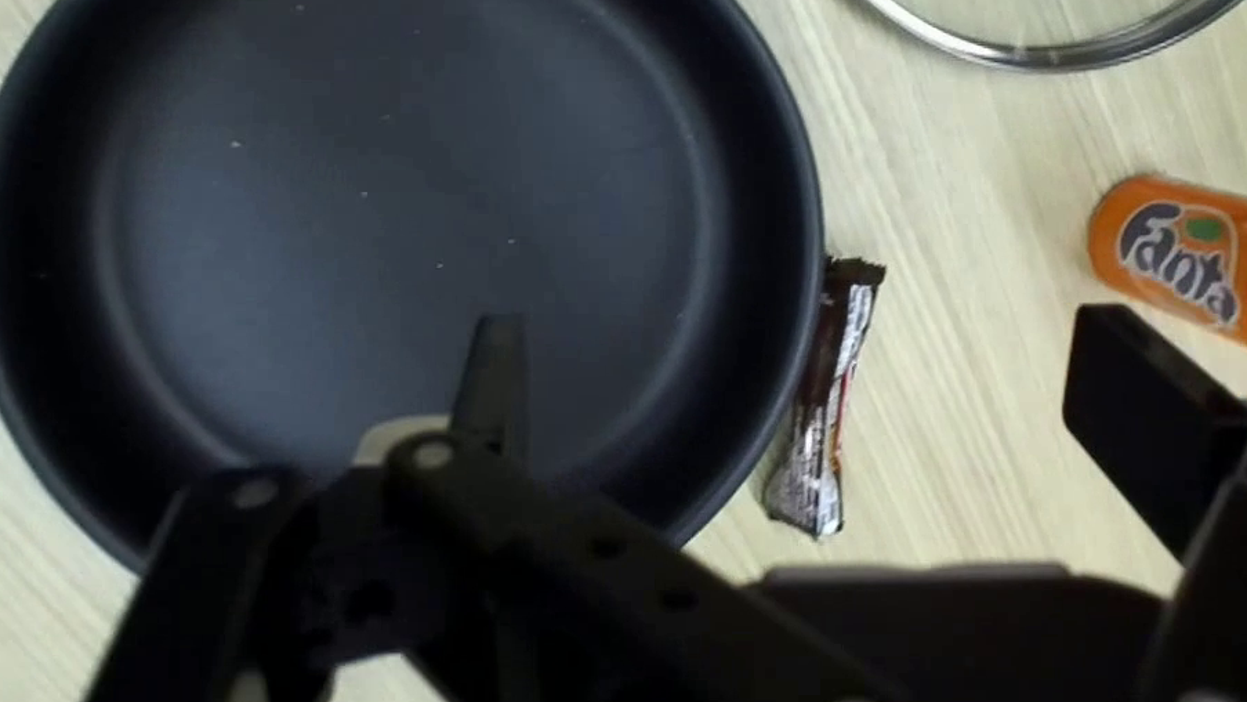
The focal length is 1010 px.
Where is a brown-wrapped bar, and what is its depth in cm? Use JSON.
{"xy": [825, 413], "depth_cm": 42.1}
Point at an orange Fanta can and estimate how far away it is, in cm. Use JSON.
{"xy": [1180, 253], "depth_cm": 40.2}
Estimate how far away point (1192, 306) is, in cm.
39.8
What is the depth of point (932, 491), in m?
0.473
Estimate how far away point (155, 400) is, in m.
0.375
